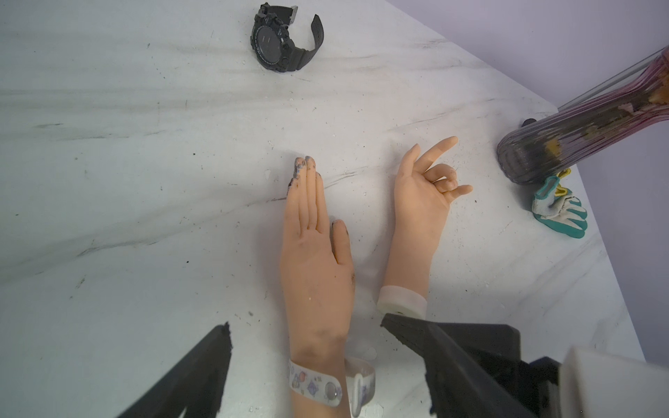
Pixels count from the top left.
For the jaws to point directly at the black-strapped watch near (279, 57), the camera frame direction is up.
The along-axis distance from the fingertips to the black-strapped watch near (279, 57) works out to twenty-six centimetres.
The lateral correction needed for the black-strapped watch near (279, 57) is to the left.
